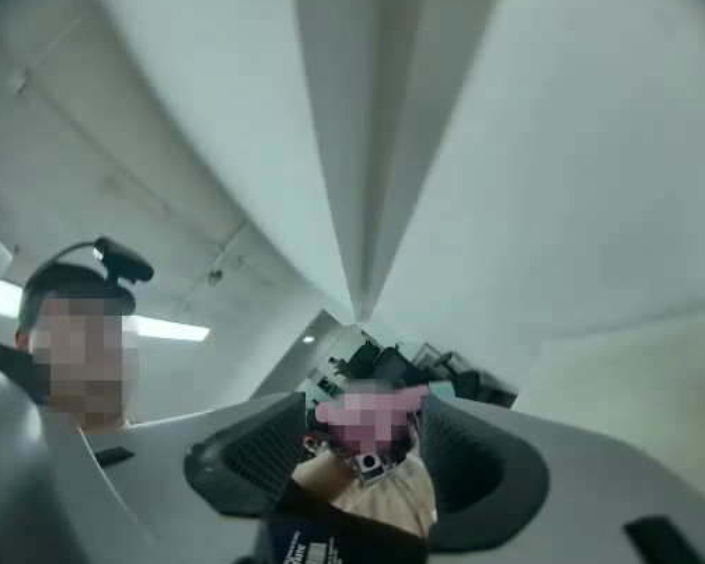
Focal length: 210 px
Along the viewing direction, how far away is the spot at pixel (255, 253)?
About 277.4 centimetres from the camera.
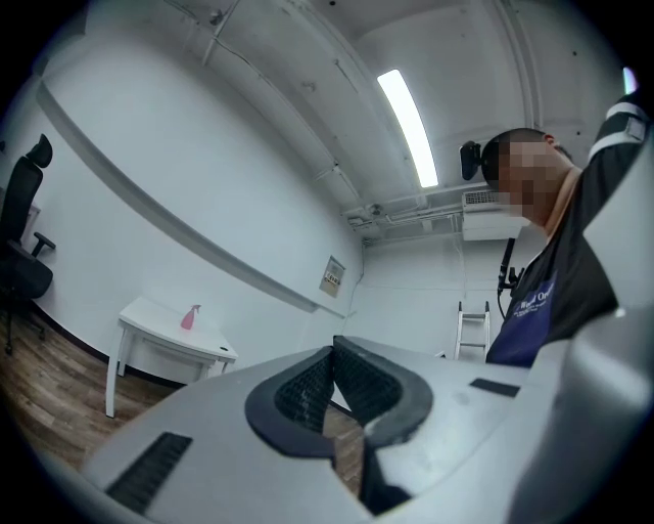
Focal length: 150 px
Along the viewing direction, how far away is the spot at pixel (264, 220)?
About 153.5 centimetres from the camera.
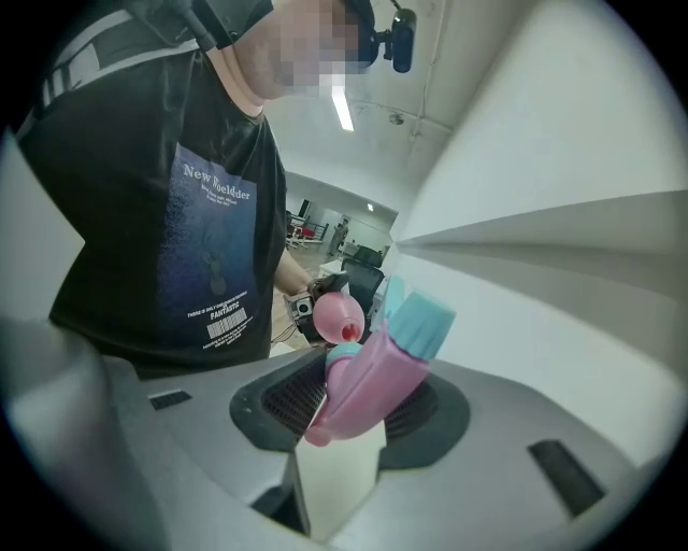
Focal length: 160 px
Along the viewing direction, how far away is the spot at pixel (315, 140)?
About 315.7 centimetres from the camera.
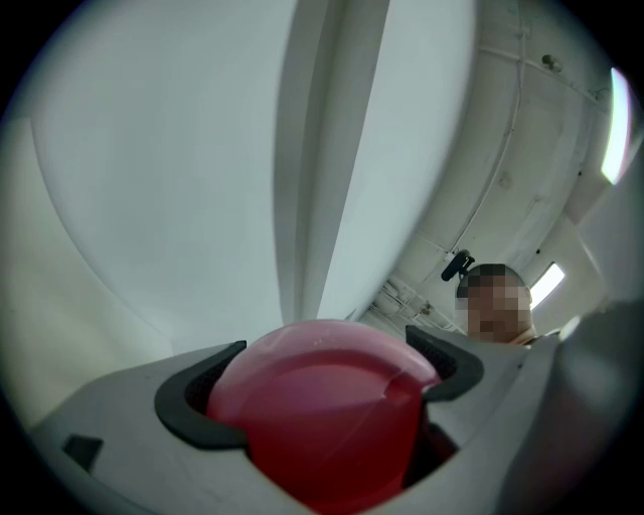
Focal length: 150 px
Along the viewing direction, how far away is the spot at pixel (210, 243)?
About 38.0 centimetres from the camera.
